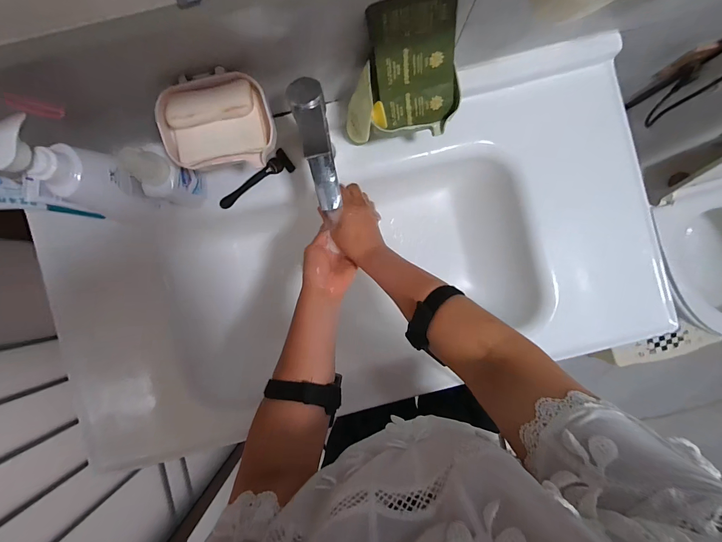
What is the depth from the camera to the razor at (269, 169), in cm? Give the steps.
Opposite edges: (224, 209), (286, 154)
Real size across the view ≈ 13.8 cm
Size in the image = √((286 - 224)² + (209 - 154)²) = 83 px
Focal length ≈ 330 px
Distance = focal length · real size / size in the image = 330 · 13.8 / 83 = 54.9 cm
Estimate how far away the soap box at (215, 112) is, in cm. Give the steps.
Opposite edges: (154, 118), (272, 118)
Real size across the view ≈ 14.4 cm
Size in the image = 272 - 154 = 118 px
Distance = focal length · real size / size in the image = 330 · 14.4 / 118 = 40.3 cm
